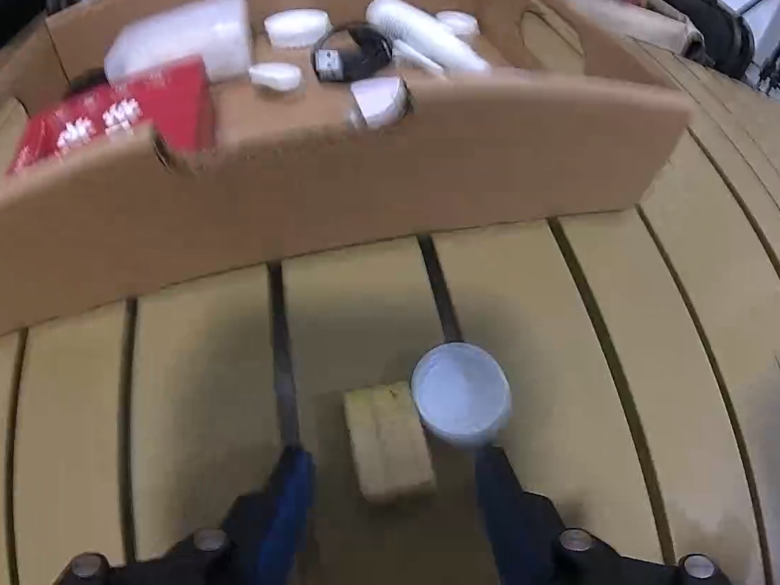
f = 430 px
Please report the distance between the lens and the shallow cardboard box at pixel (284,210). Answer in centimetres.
12.9 centimetres

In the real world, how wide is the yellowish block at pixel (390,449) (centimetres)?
2.1 centimetres

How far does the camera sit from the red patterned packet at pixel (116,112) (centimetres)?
14.4 centimetres

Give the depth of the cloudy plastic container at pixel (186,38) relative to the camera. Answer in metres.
0.169 metres

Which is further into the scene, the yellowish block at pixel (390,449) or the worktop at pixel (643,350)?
The worktop

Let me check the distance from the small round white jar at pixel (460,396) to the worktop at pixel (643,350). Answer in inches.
3.3 inches

